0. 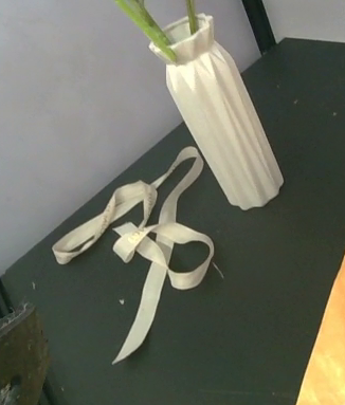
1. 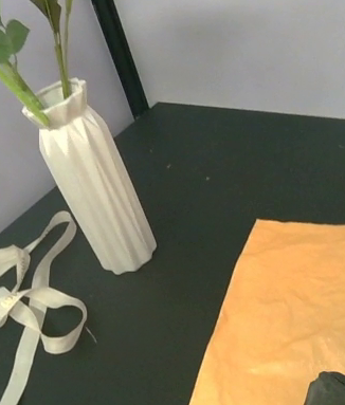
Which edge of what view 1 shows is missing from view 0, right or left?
Right.

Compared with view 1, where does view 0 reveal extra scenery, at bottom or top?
Bottom.

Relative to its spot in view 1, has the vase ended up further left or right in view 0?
Right.

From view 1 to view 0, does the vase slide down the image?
No.

